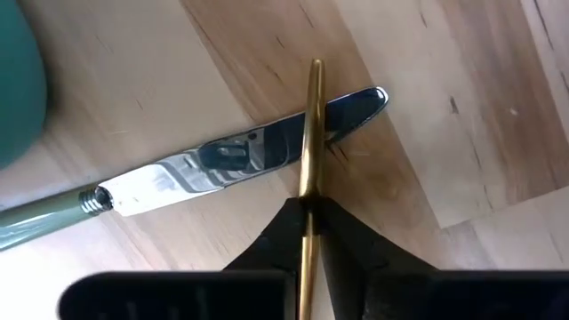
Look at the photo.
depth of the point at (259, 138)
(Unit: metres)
0.094 metres

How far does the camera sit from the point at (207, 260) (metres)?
0.113 metres

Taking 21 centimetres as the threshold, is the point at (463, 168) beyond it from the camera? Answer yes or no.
No

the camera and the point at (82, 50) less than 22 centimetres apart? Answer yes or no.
Yes

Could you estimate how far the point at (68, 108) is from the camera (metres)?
0.104 metres

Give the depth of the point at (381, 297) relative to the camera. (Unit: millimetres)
52 millimetres

